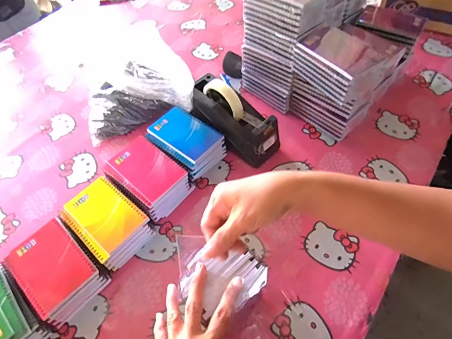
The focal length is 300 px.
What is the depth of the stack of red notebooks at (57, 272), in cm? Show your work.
Edges: (26, 238), (84, 306)
Real span ≈ 14.1 cm
Apparent span = √((84 - 26)² + (306 - 238)²) = 89 px
Depth = focal length · real span / apparent span = 300 · 14.1 / 89 = 47.5 cm
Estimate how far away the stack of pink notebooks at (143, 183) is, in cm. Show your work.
Edges: (120, 151), (177, 206)
Real span ≈ 14.9 cm
Apparent span = √((177 - 120)² + (206 - 151)²) = 79 px
Depth = focal length · real span / apparent span = 300 · 14.9 / 79 = 56.6 cm
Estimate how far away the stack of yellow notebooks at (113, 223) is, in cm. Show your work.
Edges: (78, 193), (137, 251)
Real span ≈ 14.3 cm
Apparent span = √((137 - 78)² + (251 - 193)²) = 83 px
Depth = focal length · real span / apparent span = 300 · 14.3 / 83 = 51.7 cm
